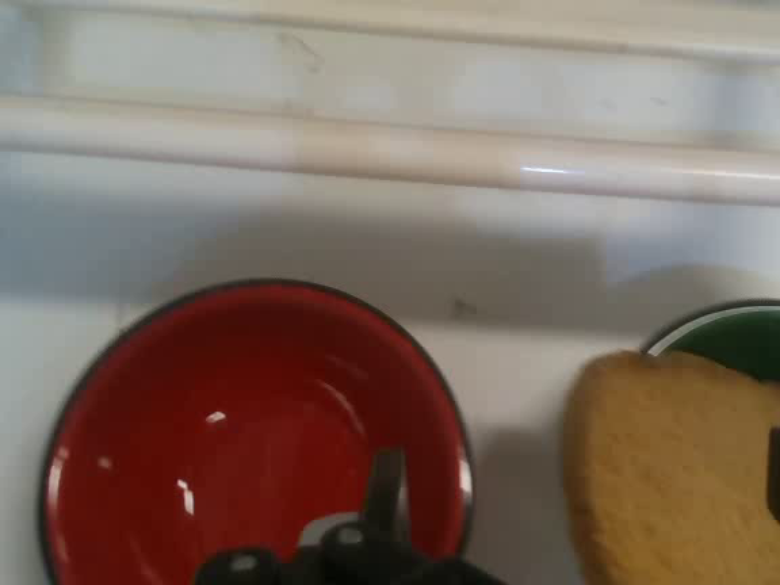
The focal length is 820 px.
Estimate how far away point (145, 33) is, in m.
0.422
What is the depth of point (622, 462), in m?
0.291
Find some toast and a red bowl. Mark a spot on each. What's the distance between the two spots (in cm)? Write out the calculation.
Toast: at (677, 473), depth ~ 29.2 cm
Red bowl: at (245, 447), depth ~ 35.5 cm
Difference across the image ~ 16.8 cm
Depth difference = 35.5 - 29.2 = 6.3 cm
Total distance = sqrt(difference across the image**2 + depth difference**2) = sqrt(16.8**2 + 6.3**2) = 17.9 cm
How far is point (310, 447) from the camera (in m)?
0.356
